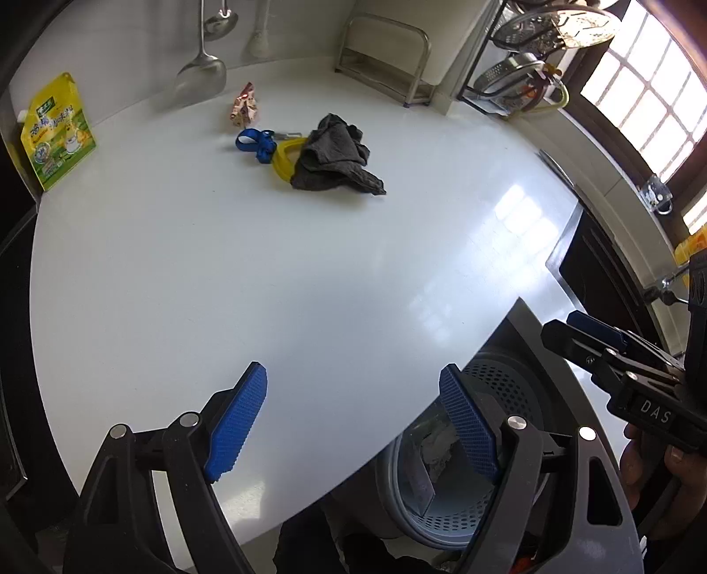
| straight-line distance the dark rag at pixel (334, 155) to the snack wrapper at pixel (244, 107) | 6.5 inches |
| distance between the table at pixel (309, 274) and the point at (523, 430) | 7.6 inches |
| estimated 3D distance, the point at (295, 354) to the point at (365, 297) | 2.9 inches |
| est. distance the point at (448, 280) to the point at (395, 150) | 8.2 inches |
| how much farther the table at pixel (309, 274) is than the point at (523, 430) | 6.4 inches |
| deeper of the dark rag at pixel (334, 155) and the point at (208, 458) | the dark rag at pixel (334, 155) |
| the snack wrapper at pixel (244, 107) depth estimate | 10.8 inches |
